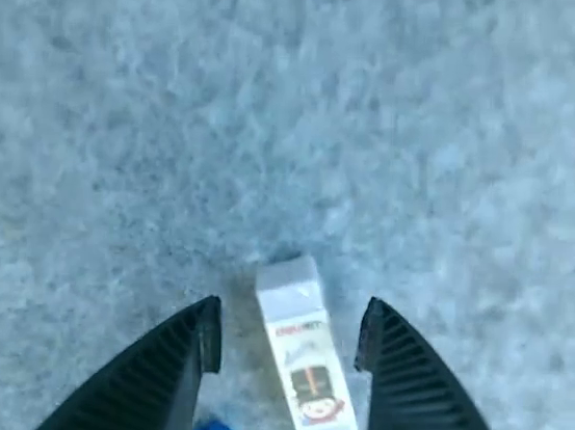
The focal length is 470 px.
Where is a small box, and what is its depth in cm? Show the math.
Pixel: (289, 295)
Edge pixels: (280, 376), (339, 361)
Apparent span = sqrt((339 - 280)**2 + (376 - 361)**2) = 61 px
Physical span ~ 1.6 cm
Distance = focal length * physical span / apparent span = 470 * 1.6 / 61 = 12.3 cm
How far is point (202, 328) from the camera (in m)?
0.112
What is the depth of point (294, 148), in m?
0.118
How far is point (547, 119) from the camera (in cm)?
11.9
